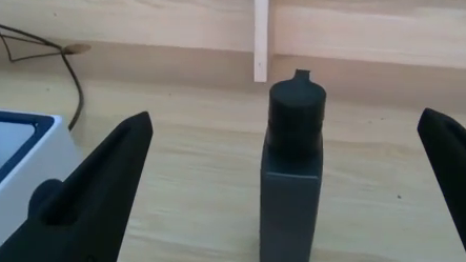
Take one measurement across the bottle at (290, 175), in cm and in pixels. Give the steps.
Physical span ≈ 3.3 cm
Opposite edges: (260, 173), (321, 178)
Span in the image = sqrt((321 - 260)^2 + (178 - 173)^2) = 61 px
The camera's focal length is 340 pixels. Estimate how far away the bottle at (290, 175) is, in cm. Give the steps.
Distance from the camera = focal length * physical span / span in the image = 340 * 3.3 / 61 = 18.4 cm
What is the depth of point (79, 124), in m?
0.41
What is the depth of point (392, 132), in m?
0.39
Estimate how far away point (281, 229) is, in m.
0.21
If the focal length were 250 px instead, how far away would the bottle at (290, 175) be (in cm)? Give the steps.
Distance from the camera = focal length * physical span / span in the image = 250 * 3.3 / 61 = 13.5 cm
